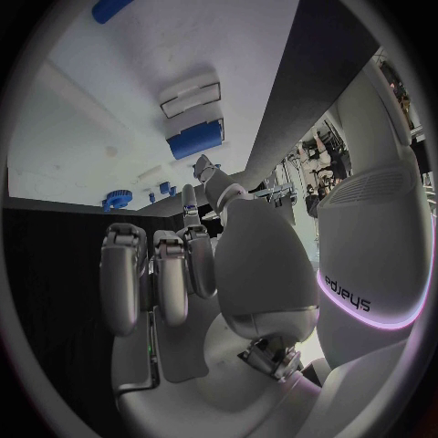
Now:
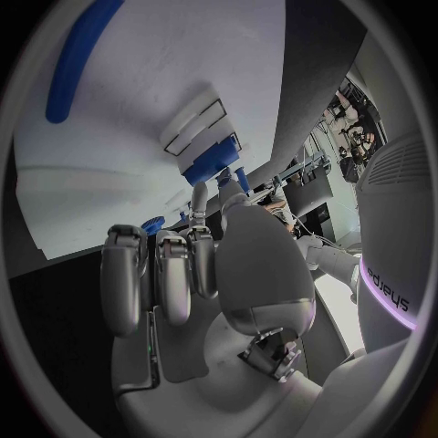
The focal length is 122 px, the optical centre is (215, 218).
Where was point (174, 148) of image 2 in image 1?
[169, 109]
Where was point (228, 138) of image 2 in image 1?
[216, 121]
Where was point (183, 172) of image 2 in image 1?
[169, 139]
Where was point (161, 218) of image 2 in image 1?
[129, 194]
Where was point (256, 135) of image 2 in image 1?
[238, 137]
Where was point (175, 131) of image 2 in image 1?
[175, 93]
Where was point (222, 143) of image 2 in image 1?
[210, 124]
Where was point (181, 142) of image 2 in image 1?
[176, 107]
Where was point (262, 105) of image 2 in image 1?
[249, 109]
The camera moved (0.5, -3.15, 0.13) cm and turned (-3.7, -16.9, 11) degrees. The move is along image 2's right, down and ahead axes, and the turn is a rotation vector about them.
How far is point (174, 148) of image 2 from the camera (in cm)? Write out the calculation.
In image 1: (169, 109)
Lens distortion: too large to triangulate
Depth by eye ≈ 9.7 cm
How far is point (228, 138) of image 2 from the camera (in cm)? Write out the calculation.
In image 1: (216, 121)
Lens distortion: too large to triangulate
Depth by eye ≈ 10.6 cm
